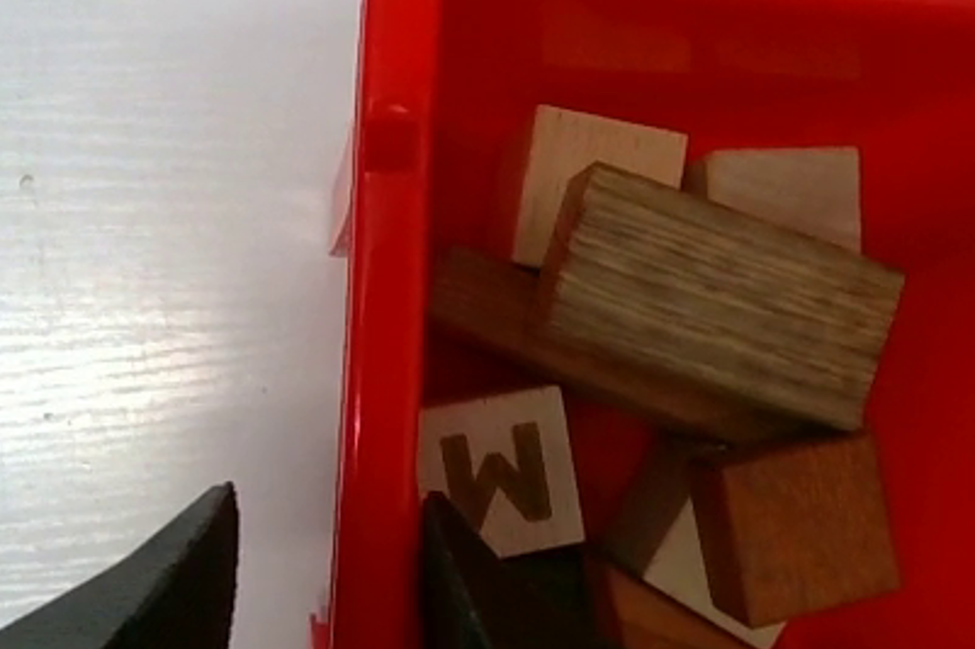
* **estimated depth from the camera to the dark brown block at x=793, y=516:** 6 inches
